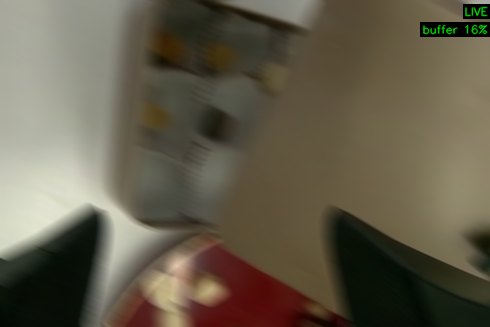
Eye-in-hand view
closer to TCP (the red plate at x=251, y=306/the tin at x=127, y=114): the tin
